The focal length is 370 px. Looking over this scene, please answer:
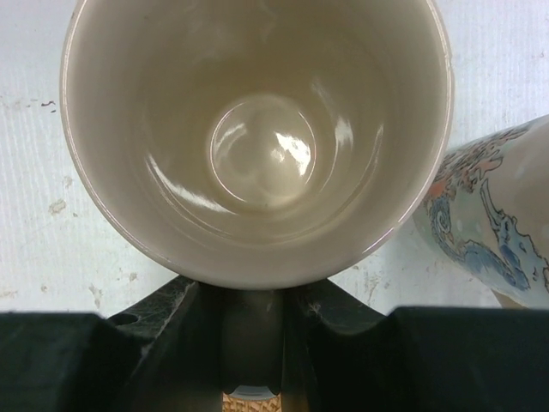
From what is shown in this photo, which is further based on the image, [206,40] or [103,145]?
[206,40]

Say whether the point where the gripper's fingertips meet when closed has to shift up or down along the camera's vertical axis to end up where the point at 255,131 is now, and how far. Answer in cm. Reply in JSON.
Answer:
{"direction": "up", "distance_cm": 5.0}

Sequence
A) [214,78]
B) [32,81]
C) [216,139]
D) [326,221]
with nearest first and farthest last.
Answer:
[326,221] → [214,78] → [216,139] → [32,81]

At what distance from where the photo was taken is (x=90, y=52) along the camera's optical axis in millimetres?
88

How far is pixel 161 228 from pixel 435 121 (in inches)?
2.81

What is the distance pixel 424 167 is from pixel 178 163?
8.4cm

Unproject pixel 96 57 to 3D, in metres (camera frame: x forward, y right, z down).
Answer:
(0.090, -0.044, -0.037)

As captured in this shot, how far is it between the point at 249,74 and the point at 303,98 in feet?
0.076

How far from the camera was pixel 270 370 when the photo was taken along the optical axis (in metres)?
0.110

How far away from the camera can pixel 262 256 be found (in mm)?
92

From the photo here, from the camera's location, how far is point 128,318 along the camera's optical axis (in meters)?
0.073

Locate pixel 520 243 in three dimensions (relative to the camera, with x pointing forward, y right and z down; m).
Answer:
(0.122, 0.079, 0.012)

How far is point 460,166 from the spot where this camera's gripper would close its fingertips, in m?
0.105

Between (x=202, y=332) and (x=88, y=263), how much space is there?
17.6 centimetres

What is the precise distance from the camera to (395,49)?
9.8cm

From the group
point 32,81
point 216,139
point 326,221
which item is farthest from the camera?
point 32,81

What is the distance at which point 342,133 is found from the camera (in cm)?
13.7

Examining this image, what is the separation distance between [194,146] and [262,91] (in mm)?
36

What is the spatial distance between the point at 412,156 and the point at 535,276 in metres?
0.063

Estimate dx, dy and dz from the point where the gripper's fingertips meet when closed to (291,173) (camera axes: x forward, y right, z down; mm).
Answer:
(10, 16, -32)

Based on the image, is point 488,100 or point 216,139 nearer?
point 216,139

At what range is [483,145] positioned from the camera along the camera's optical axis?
0.168 metres

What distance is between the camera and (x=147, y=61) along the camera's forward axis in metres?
0.108

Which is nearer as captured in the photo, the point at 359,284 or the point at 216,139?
the point at 216,139

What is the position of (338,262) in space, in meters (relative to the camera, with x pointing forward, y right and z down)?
(0.083, 0.014, 0.012)

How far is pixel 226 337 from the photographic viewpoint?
10.9cm

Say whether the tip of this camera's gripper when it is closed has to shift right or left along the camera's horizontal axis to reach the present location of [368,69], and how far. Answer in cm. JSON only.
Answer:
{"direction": "right", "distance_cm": 3.7}
